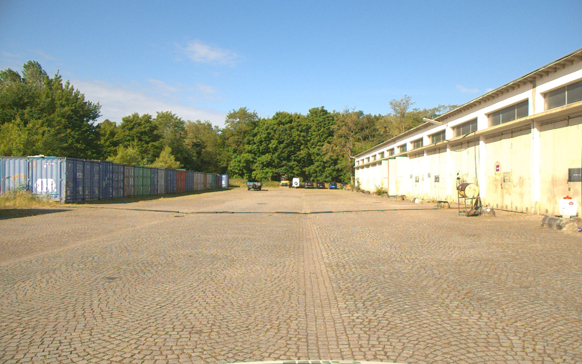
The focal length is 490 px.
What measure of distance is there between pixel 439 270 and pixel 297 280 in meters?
2.52

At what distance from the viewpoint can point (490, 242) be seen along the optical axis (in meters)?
11.9

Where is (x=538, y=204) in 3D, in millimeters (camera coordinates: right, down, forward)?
(10123, 1021, 20387)

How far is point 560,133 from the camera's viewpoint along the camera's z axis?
1884 centimetres

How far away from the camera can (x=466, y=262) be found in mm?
9258

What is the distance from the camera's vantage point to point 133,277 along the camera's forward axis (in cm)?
780

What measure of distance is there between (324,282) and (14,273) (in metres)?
5.22

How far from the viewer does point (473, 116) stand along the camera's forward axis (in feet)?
91.3

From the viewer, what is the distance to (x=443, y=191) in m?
34.1

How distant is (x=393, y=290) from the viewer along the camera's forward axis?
22.4ft

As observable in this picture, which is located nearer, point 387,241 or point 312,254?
point 312,254

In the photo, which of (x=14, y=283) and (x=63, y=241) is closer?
(x=14, y=283)

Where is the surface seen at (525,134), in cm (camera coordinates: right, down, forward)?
(1019, -187, 2171)

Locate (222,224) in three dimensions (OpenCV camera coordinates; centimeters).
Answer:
(-272, 161, 1834)

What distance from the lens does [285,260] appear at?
32.1 feet

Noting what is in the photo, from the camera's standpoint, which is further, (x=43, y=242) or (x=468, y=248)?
(x=43, y=242)

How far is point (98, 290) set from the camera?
6.91 meters

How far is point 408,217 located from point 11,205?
20463 millimetres

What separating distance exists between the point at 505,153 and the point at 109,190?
1025 inches

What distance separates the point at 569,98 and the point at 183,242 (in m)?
15.0

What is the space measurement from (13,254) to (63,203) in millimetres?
18717

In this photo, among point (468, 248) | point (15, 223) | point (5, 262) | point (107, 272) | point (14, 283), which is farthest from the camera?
point (15, 223)

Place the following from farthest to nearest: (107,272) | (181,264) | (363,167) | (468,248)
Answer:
1. (363,167)
2. (468,248)
3. (181,264)
4. (107,272)
